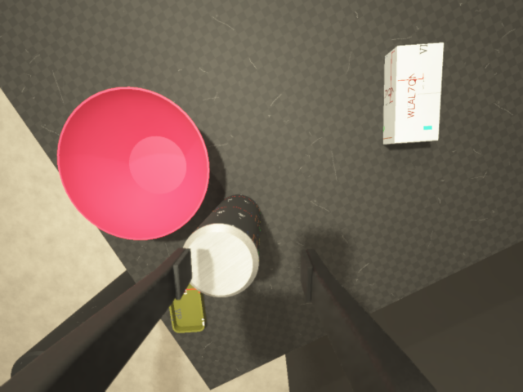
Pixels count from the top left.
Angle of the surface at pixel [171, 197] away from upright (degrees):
45 degrees
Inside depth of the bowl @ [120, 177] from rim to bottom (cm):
5.2 cm
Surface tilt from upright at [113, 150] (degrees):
43 degrees
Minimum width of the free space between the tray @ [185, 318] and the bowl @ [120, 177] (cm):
8.6 cm
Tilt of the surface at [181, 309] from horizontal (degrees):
0 degrees
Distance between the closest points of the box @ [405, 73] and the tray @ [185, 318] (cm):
27.7 cm
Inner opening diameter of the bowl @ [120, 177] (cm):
13.9 cm
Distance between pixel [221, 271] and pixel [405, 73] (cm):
25.6 cm
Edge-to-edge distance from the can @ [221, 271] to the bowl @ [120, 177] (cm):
1.3 cm
